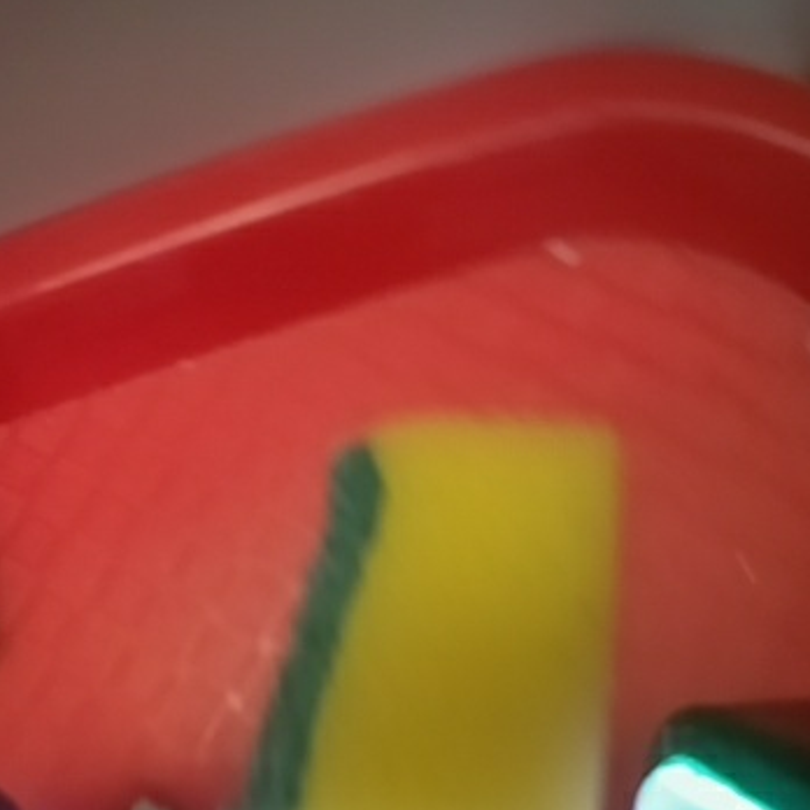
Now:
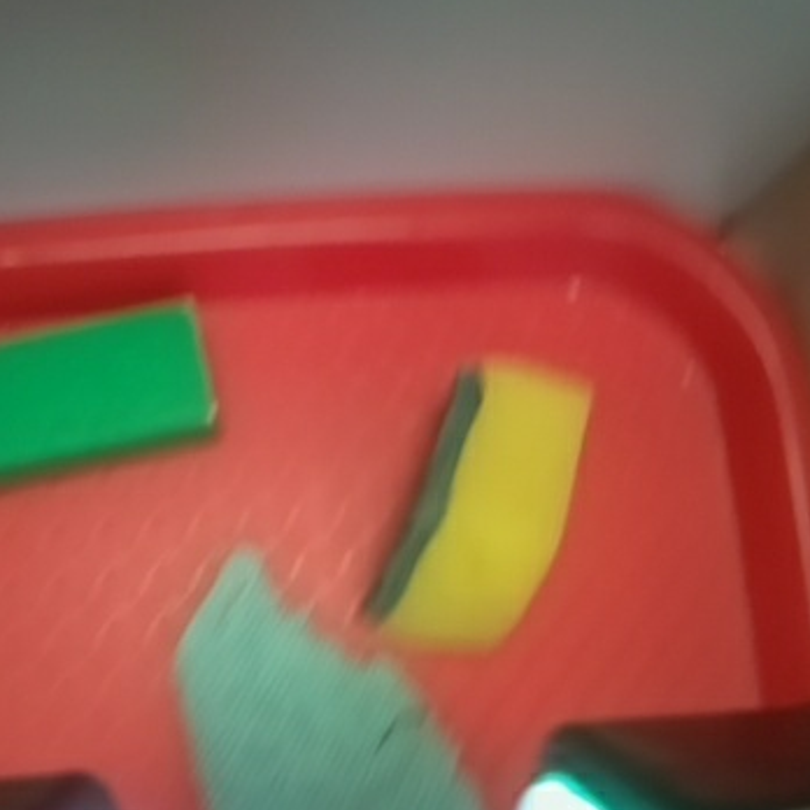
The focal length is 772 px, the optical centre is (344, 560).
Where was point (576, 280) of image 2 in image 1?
[565, 231]
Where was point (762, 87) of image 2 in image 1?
out of view
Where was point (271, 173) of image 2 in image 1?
out of view
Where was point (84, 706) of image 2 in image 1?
out of view
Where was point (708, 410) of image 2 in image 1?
out of view
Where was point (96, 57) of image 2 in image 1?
out of view
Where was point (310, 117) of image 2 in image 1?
out of view
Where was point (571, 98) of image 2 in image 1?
out of view
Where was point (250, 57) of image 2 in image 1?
out of view
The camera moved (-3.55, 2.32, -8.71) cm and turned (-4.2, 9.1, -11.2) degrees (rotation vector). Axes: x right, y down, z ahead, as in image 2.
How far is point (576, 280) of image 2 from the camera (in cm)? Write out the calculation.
Same point in image 1: (565, 231)
Lens distortion: small
Without the rotation = (565, 231) rotated by (4.2, -9.1, 11.2) degrees = (507, 214)
Shift in x = 507 - 576 = -69 px
Pixels from centre = 507 - 344 = 163 px
Depth = (focal length * move right - pixels from centre * move ahead) / shift = (772 * (-3.55) - 163 * (-8.71)) / (-69) = (-2740.6 - (-1419.73)) / (-69) = -1320.87 / (-69) = 19.1 cm
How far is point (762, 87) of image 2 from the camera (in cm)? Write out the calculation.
Same point in image 1: out of view, so can't triangulate
Depth ≈ 15.2 cm
